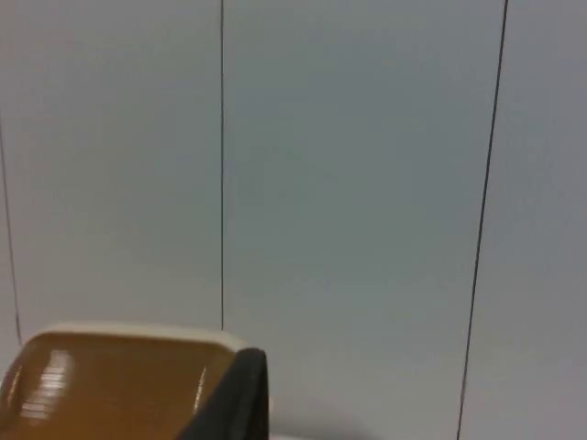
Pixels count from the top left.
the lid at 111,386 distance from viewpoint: 0.68 m
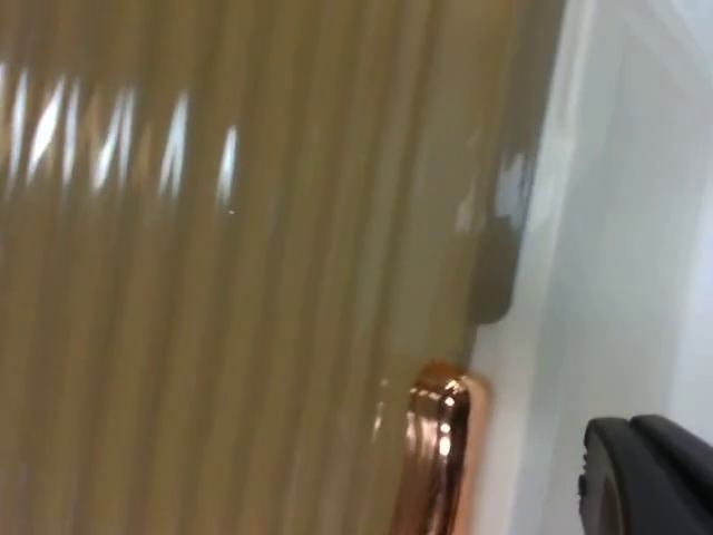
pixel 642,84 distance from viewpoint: 0.25 m
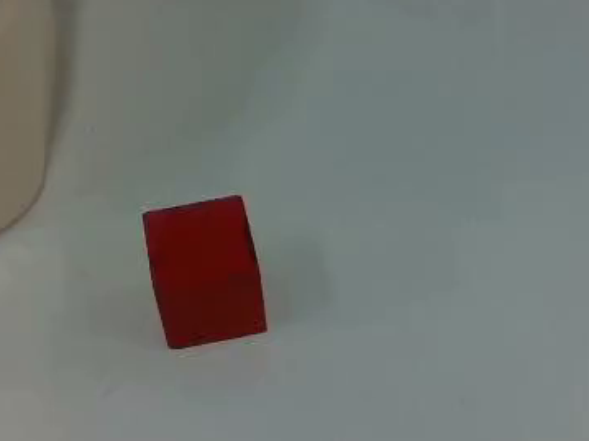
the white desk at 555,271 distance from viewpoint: 0.50 m
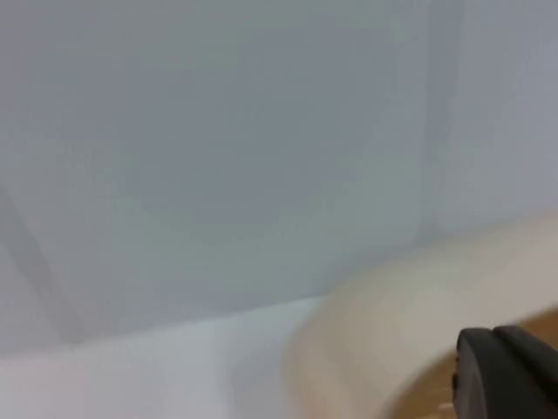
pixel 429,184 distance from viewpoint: 0.55 m
